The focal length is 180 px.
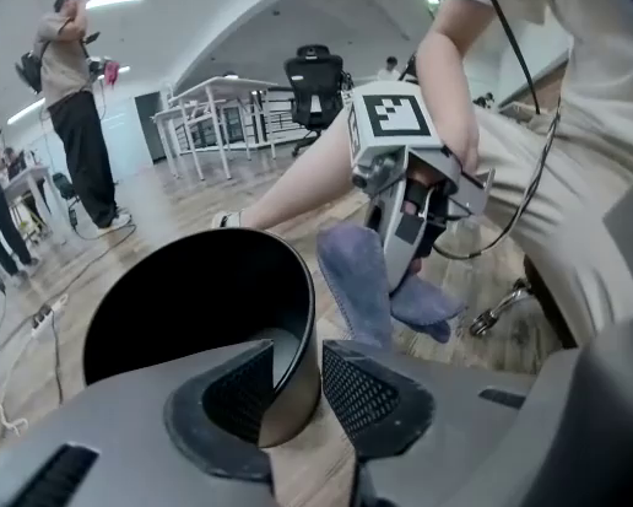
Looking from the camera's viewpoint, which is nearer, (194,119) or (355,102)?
(355,102)

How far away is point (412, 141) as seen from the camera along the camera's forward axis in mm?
128

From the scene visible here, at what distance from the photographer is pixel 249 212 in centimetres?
50.2

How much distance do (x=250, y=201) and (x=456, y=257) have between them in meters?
0.98

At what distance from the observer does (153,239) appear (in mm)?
702

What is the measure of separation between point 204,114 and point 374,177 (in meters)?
1.69

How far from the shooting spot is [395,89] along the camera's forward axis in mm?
133

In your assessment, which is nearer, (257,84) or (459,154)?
(459,154)

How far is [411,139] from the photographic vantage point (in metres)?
0.13

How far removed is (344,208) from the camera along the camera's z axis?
0.82 m

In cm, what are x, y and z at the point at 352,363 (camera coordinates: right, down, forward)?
(1.6, 4.8, 7.4)

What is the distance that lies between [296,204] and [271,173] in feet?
3.87

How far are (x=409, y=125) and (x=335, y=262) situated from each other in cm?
13.3

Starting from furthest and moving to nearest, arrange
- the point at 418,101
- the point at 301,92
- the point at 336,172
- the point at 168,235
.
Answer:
the point at 301,92 → the point at 168,235 → the point at 336,172 → the point at 418,101

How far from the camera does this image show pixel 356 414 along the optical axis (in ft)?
0.23

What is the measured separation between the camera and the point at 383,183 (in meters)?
0.17

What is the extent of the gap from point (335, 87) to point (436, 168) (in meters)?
1.99

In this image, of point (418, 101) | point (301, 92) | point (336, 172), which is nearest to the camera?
point (418, 101)

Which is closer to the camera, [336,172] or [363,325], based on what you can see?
[363,325]

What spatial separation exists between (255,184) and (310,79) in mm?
1208

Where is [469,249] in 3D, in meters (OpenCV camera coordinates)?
(0.539, -0.011, 0.565)

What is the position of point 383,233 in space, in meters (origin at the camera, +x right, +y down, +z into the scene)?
(0.058, -0.017, 0.157)

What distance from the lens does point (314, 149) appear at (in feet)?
1.18
